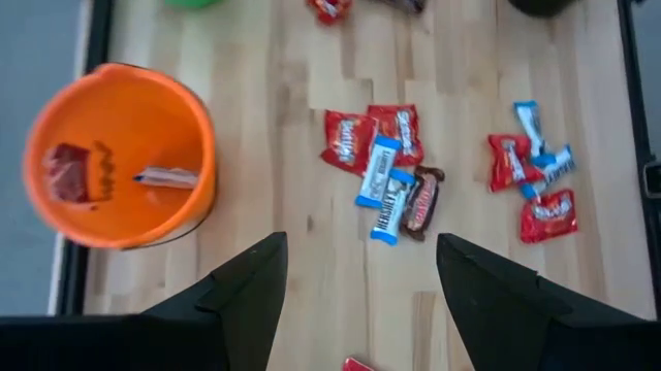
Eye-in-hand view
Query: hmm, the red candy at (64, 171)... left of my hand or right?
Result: Left
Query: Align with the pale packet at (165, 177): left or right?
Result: Left
